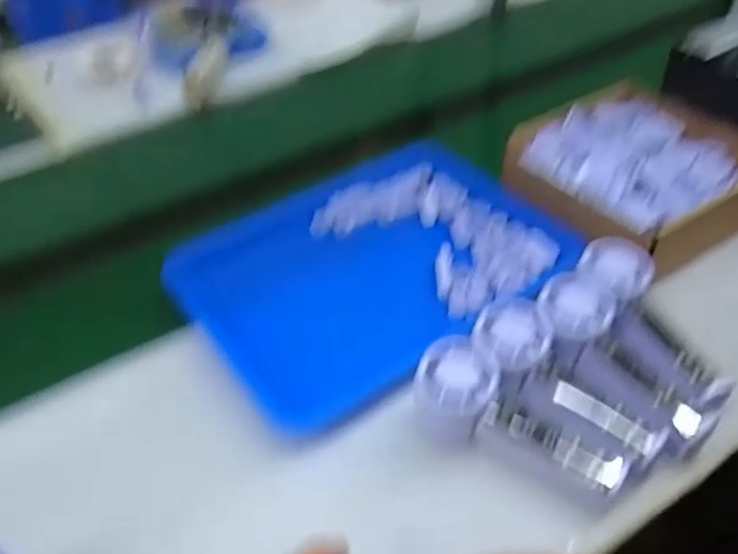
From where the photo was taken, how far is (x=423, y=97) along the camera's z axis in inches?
42.75

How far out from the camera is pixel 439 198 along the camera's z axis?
691 millimetres

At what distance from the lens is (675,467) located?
0.450 meters

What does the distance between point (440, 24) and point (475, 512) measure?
0.822 metres

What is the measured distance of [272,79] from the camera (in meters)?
0.950

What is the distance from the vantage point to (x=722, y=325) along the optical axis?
686mm

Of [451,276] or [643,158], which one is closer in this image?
[451,276]

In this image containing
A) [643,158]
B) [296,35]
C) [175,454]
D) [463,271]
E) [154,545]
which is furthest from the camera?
[296,35]

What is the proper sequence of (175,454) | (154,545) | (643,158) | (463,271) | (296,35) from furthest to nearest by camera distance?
(296,35) > (643,158) > (463,271) > (175,454) > (154,545)

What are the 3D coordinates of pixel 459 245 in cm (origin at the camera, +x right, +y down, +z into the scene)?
(9.1, -3.2, 64.6)

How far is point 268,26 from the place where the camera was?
1.033 m

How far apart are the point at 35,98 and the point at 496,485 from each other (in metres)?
0.821

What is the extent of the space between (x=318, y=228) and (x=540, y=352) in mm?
289

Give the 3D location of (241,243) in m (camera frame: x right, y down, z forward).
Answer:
(-0.130, -0.034, 0.651)

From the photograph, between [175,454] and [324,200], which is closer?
[175,454]

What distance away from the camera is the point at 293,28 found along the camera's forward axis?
1024 mm

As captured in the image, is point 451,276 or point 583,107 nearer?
point 451,276

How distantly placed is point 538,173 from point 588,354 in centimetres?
21.4

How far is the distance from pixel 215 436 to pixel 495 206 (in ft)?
1.171

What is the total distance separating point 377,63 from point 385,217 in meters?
0.432

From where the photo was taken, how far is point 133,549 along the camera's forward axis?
0.487m

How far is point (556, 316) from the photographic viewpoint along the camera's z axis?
495 millimetres

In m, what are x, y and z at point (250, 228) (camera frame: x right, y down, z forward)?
(-0.121, -0.050, 0.659)
